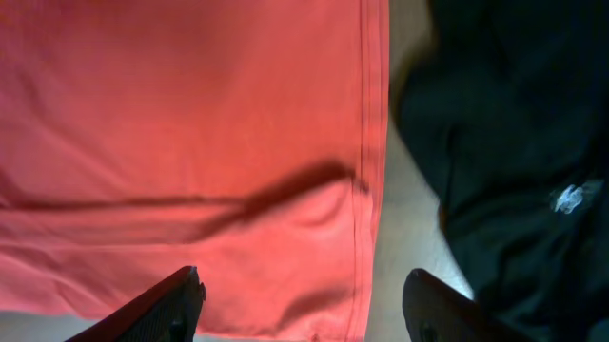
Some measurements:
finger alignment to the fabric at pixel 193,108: Left: 0.097 metres / up: 0.007 metres.
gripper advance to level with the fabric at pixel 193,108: 0.199 metres.
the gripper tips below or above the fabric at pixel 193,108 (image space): Below.
